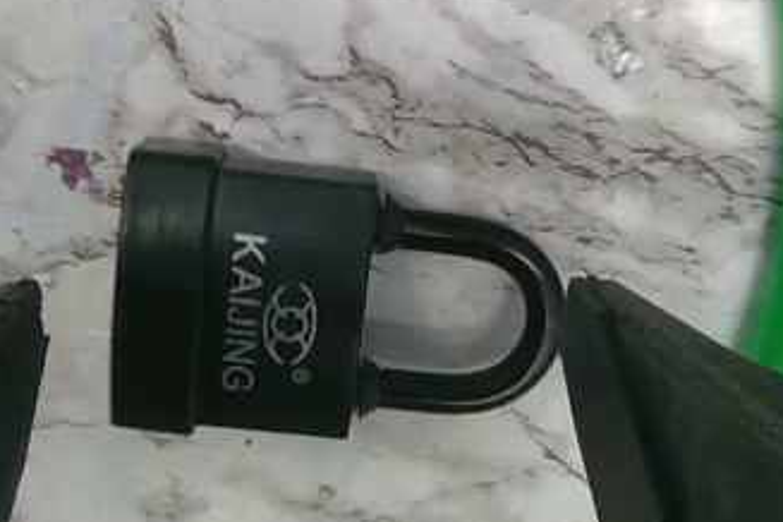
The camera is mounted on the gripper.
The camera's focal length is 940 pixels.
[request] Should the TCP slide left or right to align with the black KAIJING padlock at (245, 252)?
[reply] Left
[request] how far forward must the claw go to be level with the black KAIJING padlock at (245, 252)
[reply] Approx. 2.2 cm
